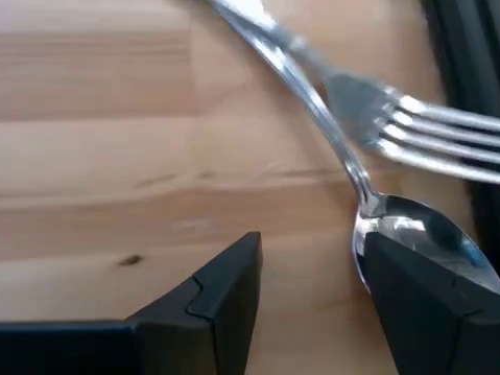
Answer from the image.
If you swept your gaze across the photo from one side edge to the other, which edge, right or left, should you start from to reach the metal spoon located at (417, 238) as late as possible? left
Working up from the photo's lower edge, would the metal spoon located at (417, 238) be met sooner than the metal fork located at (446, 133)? yes
